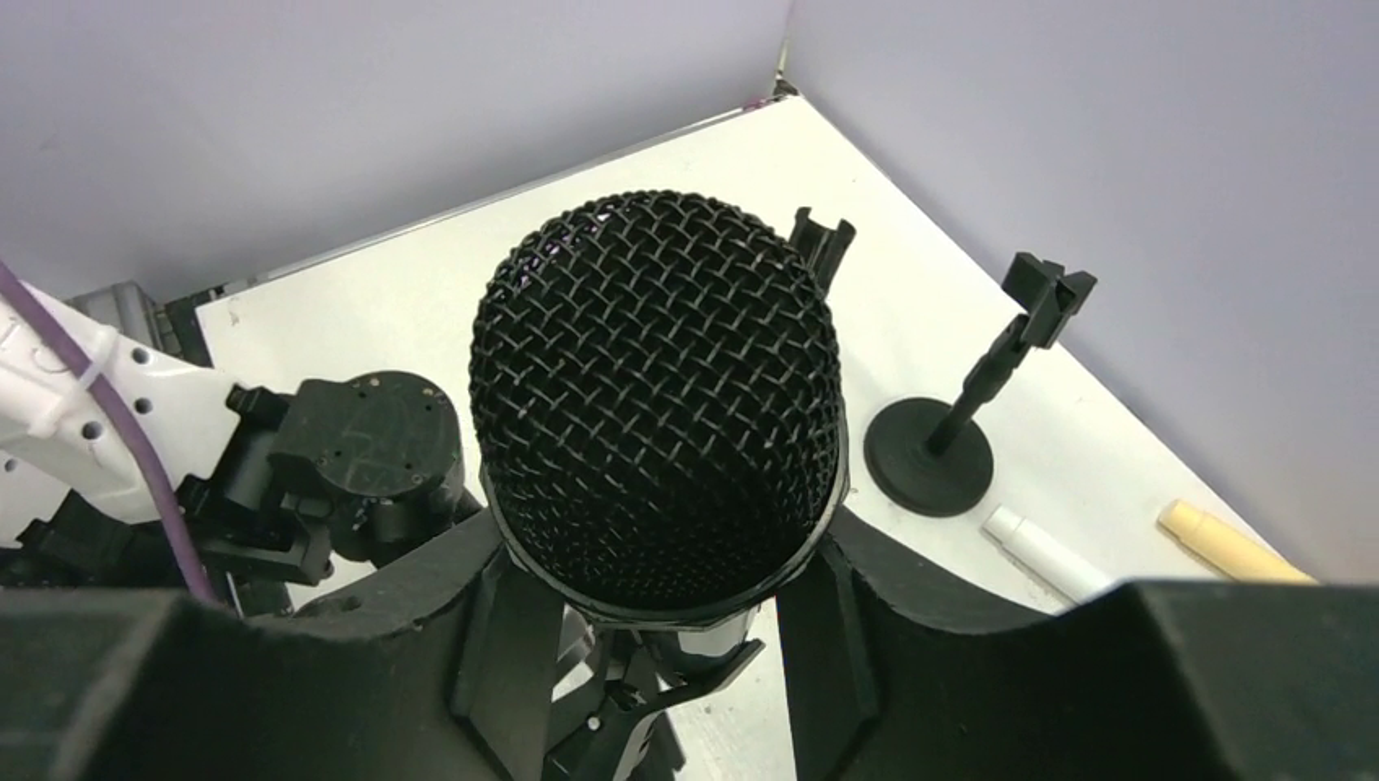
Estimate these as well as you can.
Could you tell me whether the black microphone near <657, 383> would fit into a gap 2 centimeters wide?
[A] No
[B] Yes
A
